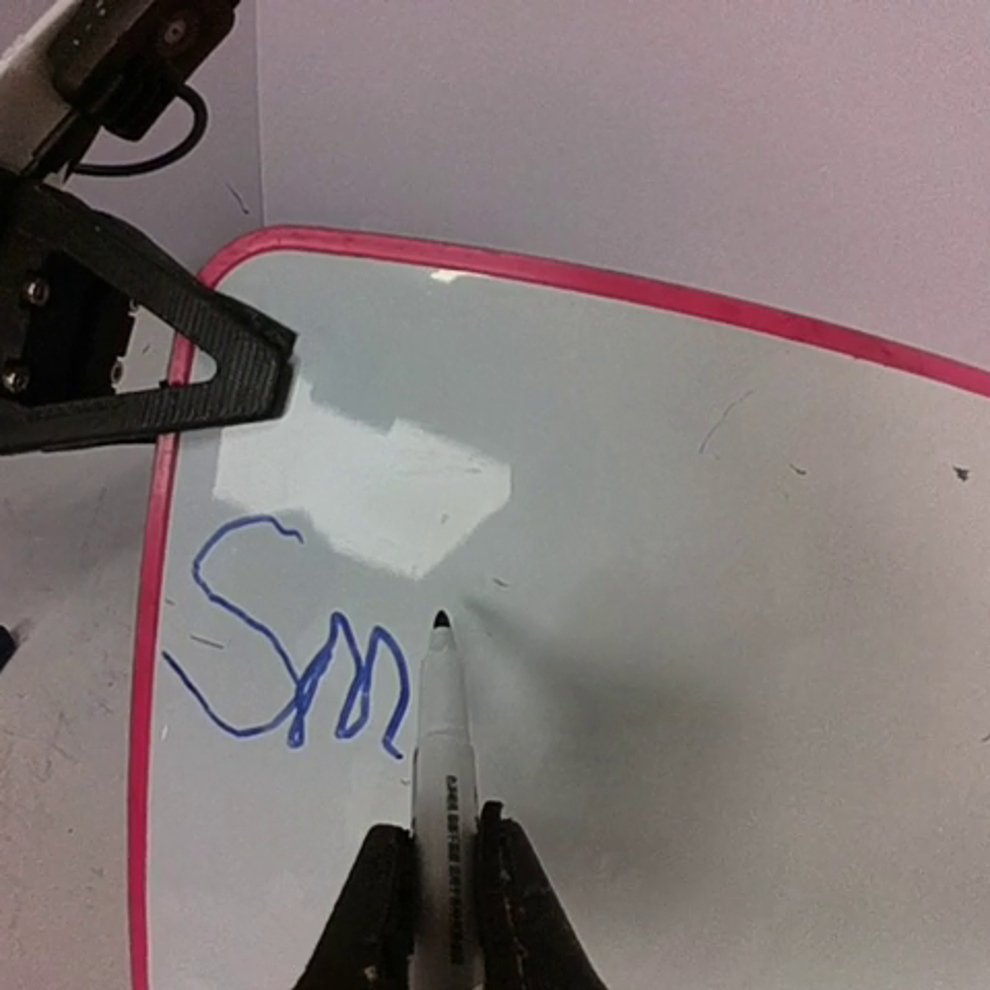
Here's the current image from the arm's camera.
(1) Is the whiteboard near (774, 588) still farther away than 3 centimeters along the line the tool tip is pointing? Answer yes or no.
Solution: yes
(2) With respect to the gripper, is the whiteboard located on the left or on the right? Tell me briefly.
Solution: For the whiteboard, it's right.
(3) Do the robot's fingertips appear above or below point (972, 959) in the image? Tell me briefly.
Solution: The robot's fingertips appear above point (972, 959) in the image.
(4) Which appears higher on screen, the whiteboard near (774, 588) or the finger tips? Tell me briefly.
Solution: In the photo, the whiteboard near (774, 588) appears higher than the finger tips.
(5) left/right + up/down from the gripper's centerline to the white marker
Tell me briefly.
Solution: It needs 0.2 centimeters to the left and 0.5 centimeters up.
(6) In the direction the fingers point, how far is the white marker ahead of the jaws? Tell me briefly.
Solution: About 0.6 centimeters along the axis.
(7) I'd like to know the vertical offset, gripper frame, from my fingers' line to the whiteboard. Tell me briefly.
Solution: About 0.6 centimeters up.
